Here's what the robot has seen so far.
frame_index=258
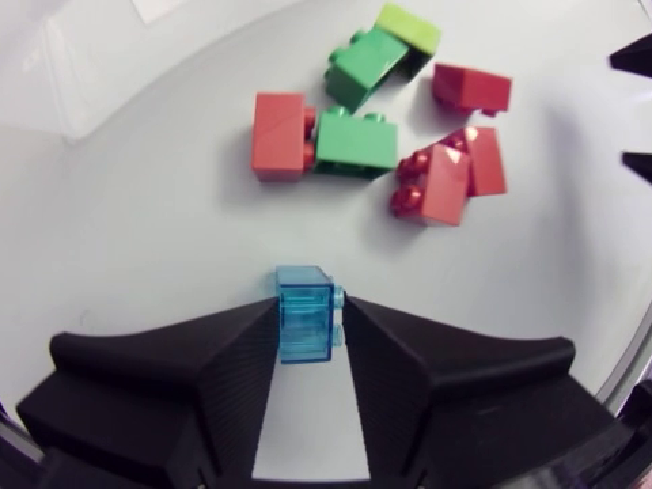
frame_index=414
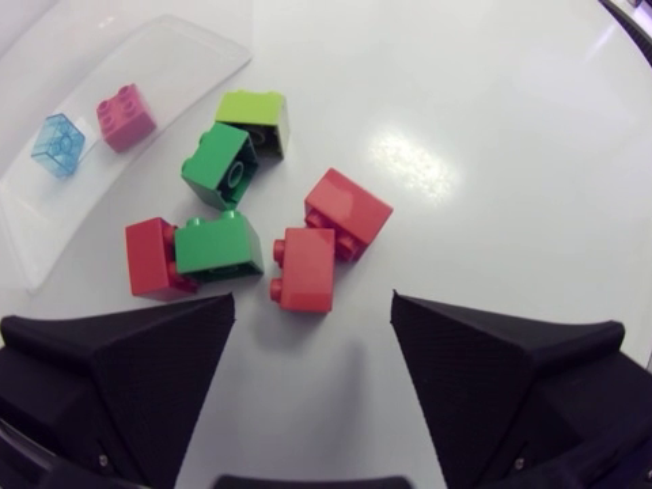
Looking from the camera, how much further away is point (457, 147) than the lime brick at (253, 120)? 1.4 inches.
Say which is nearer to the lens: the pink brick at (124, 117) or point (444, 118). The pink brick at (124, 117).
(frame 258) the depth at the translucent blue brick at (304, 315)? 4.3 inches.
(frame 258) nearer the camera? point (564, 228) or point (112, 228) Point (112, 228).
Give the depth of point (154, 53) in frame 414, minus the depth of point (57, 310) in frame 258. 2.2 inches.
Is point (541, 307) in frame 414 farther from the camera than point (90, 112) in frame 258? Yes.
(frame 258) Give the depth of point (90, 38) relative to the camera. 4.6 inches.
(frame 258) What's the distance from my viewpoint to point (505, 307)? 6.3 inches.
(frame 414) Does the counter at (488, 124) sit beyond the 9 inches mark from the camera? No.
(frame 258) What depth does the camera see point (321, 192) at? 5.6 inches.
